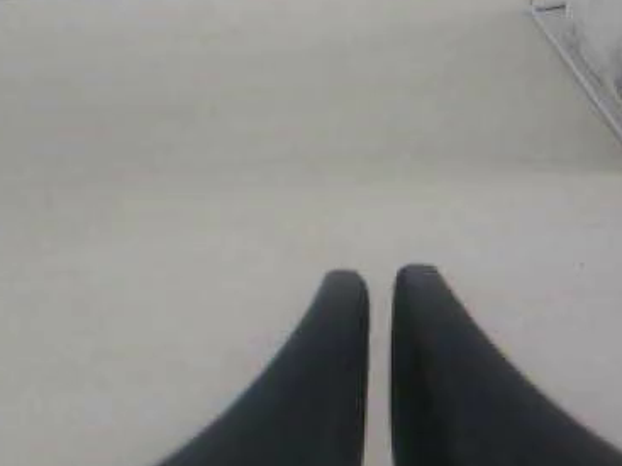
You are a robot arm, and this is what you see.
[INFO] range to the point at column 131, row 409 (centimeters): 34.8
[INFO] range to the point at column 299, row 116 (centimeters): 49.6
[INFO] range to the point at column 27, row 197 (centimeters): 46.8
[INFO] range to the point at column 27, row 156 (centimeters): 49.6
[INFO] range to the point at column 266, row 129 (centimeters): 48.9
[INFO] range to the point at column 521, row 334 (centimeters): 35.1
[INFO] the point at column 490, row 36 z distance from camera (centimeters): 54.7
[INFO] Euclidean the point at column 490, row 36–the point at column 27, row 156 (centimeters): 30.1
